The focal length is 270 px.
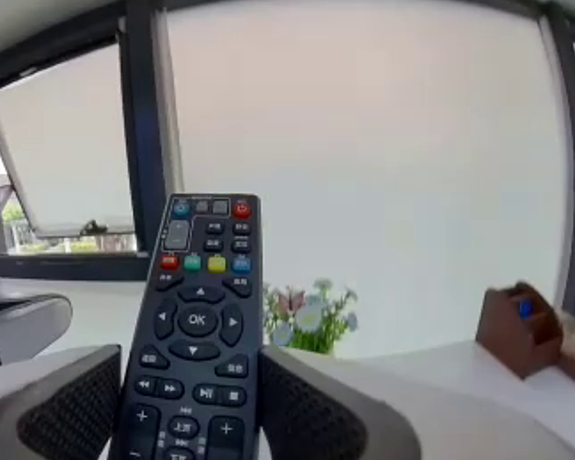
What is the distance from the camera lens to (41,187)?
2.784 feet

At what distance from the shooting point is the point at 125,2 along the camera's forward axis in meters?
0.58

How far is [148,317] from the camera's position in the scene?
3.79 inches

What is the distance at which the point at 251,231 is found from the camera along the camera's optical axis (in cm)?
12.1

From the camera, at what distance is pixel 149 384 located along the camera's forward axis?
0.287 ft

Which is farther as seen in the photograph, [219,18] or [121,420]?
[219,18]

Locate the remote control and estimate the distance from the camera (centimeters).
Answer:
(190, 423), 8.5 centimeters

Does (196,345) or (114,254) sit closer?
(196,345)

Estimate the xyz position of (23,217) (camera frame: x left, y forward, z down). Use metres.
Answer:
(1.254, 0.883, -0.049)

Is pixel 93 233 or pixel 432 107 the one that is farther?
pixel 93 233

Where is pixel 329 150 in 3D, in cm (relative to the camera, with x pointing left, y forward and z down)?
(-12.9, 80.6, -23.2)

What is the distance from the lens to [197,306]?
0.10 metres

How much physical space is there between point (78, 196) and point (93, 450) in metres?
1.18

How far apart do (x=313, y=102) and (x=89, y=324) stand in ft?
3.57

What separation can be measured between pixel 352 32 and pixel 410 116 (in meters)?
0.31

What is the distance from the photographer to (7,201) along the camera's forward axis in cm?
78.6

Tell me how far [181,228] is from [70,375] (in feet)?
0.24

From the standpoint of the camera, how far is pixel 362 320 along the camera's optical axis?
2.972ft
